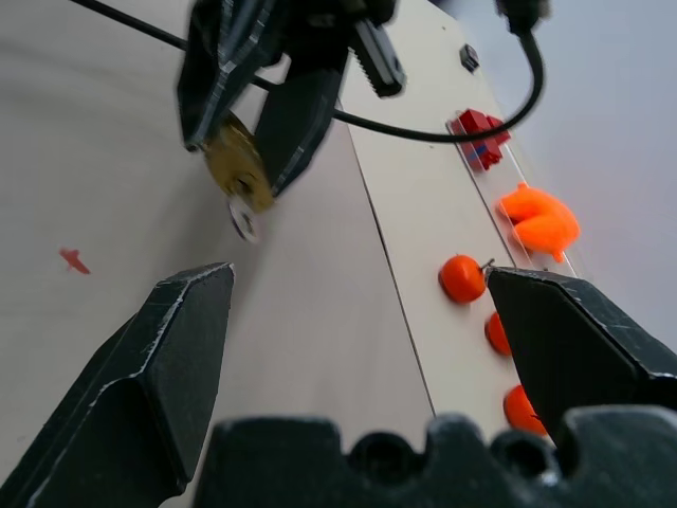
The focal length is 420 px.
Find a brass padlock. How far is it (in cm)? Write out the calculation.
Location: (231, 153)
Edges: (221, 126), (250, 208)
Apparent size = sqrt((250 - 221)^2 + (208 - 126)^2) = 87 px
Real size: about 2.4 cm
Depth = focal length * real size / apparent size = 420 * 2.4 / 87 = 11.6 cm
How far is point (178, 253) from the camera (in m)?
0.23
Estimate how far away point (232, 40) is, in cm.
10.2
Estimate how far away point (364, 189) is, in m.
0.37
